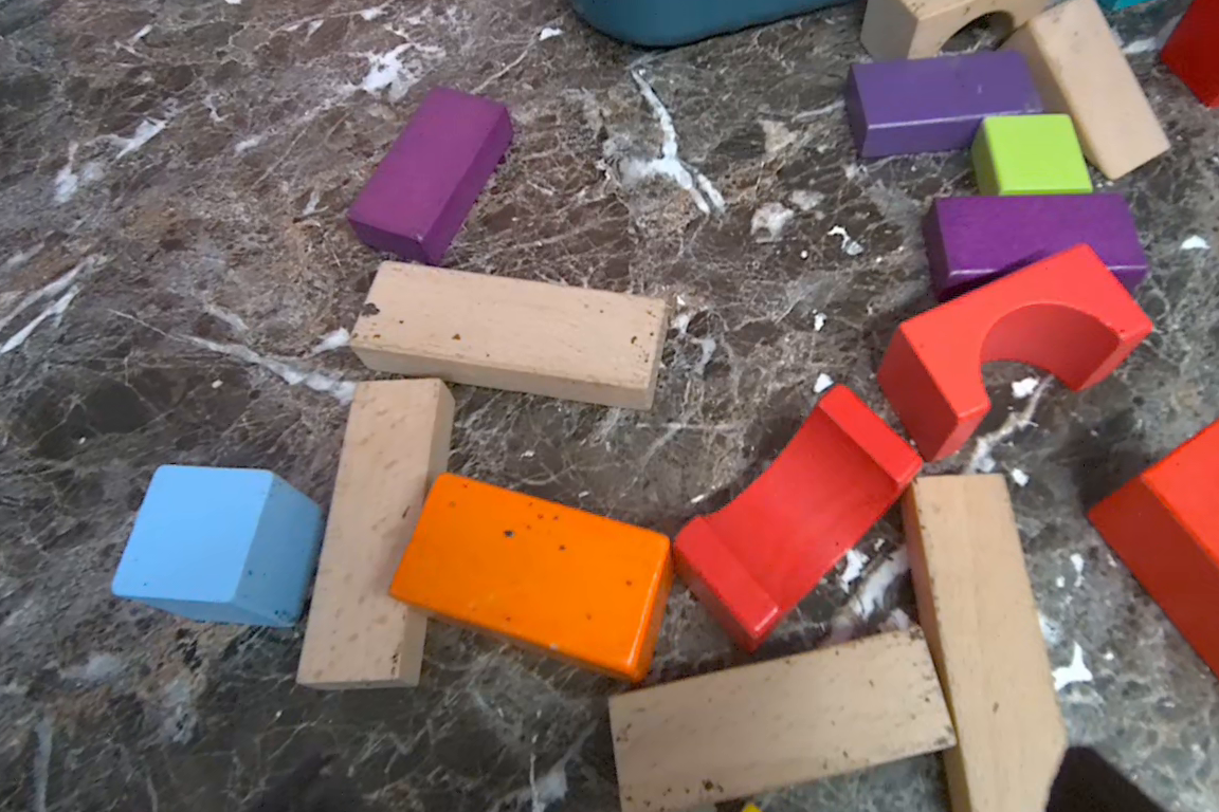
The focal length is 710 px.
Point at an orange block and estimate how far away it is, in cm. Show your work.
Pixel: (513, 564)
Endpoints: (414, 532), (663, 613)
Size in the image = sqrt((663 - 414)**2 + (613 - 532)**2) = 262 px
True size ~ 6.0 cm
Depth = focal length * true size / size in the image = 710 * 6.0 / 262 = 16.3 cm
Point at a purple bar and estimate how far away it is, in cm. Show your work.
Pixel: (407, 215)
Endpoints: (386, 251), (477, 96)
Size in the image = sqrt((477 - 386)**2 + (251 - 96)**2) = 180 px
True size ~ 6.1 cm
Depth = focal length * true size / size in the image = 710 * 6.1 / 180 = 24.1 cm
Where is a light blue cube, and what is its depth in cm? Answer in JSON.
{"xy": [223, 541], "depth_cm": 16.5}
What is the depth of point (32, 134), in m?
0.264
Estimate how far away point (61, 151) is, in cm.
26.0
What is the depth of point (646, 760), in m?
0.157
